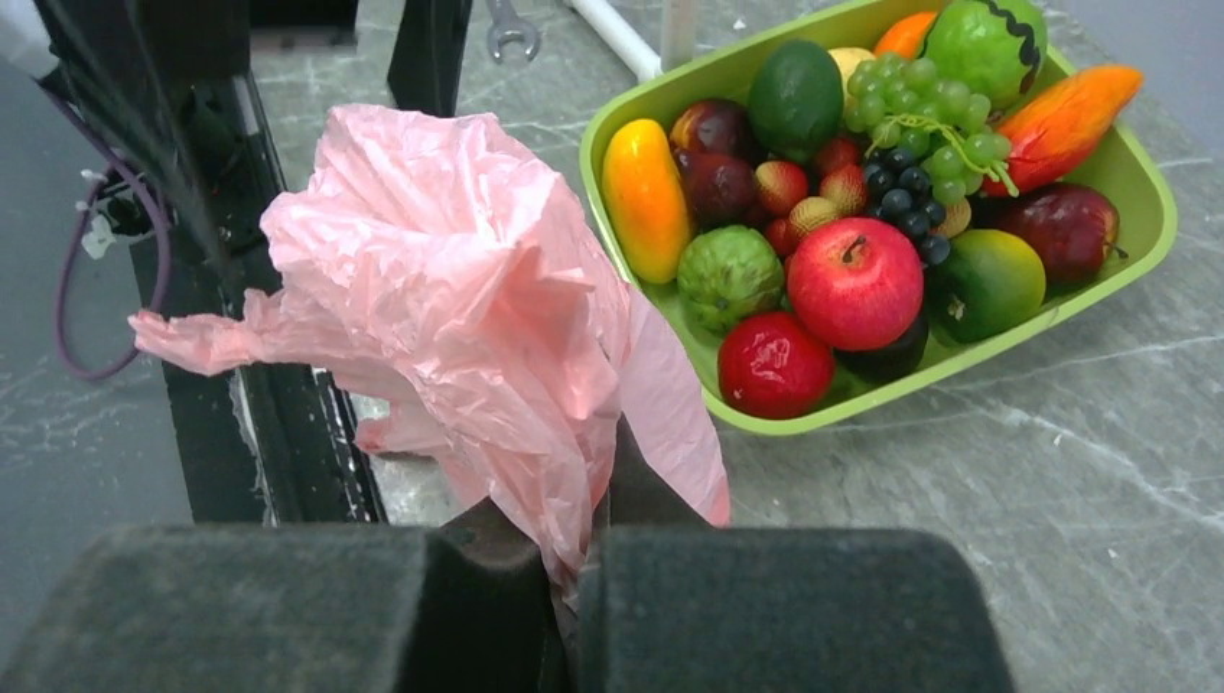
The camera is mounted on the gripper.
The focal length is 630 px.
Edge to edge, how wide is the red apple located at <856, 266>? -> Something like 75 millimetres.
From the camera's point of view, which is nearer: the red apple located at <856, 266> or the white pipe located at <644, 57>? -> The red apple is closest.
